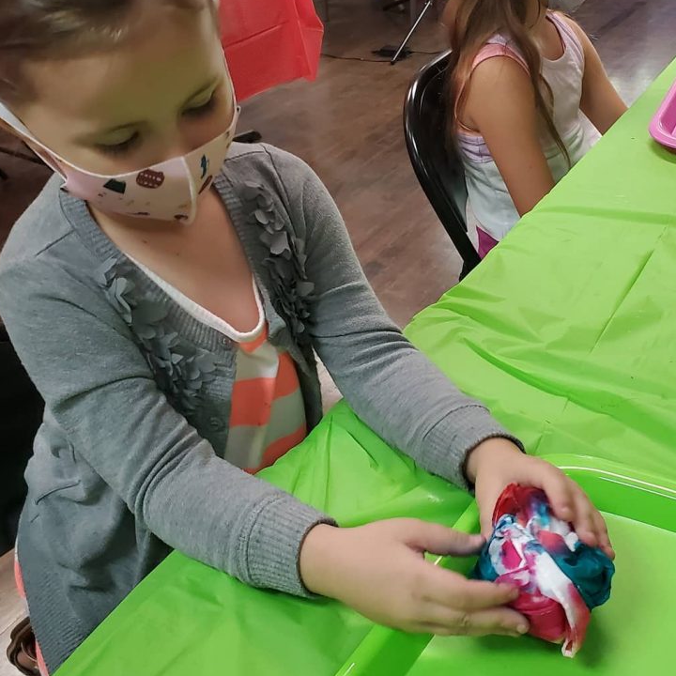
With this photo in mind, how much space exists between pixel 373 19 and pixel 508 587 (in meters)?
4.13

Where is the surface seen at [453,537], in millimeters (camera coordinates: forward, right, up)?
(595, 79, -136)

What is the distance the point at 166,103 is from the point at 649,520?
48 cm

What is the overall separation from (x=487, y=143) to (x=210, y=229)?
2.30 ft

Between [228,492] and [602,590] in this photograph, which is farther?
[228,492]

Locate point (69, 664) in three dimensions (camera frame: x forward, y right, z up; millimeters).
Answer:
(596, -178, -217)

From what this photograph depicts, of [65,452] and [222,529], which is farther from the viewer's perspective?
[65,452]

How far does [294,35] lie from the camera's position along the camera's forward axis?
2.98m

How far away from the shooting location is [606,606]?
0.60 metres

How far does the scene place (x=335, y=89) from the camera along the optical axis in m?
3.55

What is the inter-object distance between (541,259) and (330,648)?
55cm

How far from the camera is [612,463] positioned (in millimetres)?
688

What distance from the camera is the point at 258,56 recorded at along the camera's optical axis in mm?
2926

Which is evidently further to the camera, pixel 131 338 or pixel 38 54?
pixel 131 338

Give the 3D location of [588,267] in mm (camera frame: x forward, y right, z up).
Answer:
(965, 282, 80)

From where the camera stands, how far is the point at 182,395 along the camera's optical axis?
781mm

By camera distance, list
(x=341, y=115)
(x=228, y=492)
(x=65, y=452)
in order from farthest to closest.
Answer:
1. (x=341, y=115)
2. (x=65, y=452)
3. (x=228, y=492)

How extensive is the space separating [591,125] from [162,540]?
123 centimetres

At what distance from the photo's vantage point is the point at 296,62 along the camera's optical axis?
304 centimetres

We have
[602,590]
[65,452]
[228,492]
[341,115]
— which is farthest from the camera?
[341,115]

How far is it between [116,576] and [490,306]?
453 mm

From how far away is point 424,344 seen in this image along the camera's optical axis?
2.88 feet

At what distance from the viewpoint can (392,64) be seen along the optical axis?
12.2 feet
